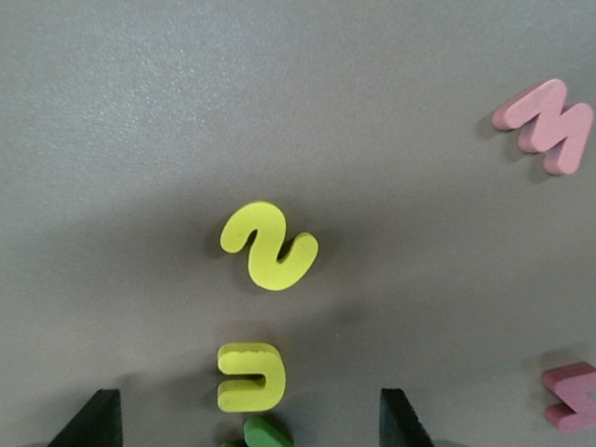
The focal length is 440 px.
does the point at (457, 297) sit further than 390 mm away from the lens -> no
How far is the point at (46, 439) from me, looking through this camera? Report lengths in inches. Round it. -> about 6 in
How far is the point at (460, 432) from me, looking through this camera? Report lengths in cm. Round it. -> about 18 cm
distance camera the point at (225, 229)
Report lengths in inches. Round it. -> about 6 in
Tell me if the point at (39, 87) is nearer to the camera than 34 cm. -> yes
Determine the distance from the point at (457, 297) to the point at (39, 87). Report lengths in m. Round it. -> about 0.16 m
